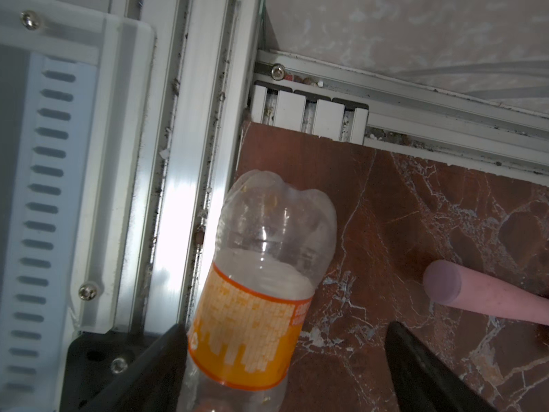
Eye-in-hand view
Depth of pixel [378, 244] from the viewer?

About 0.159m.

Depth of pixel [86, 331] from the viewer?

About 0.155m.

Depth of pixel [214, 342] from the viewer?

About 0.103m.

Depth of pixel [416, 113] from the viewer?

About 0.203m.

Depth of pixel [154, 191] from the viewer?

About 0.156m.

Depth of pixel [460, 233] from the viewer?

About 0.160m.

